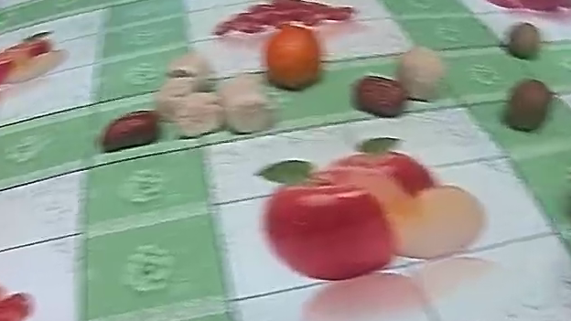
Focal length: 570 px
I'm about to grab the orange located at (293, 53). How wide is it? Give it in millimetres. Tell me briefly.
Somewhere near 29 millimeters.
From this vantage point, how far off is the orange located at (293, 53)? Give it in millimetres. Answer in a sentence.
The orange located at (293, 53) sits about 279 millimeters away.
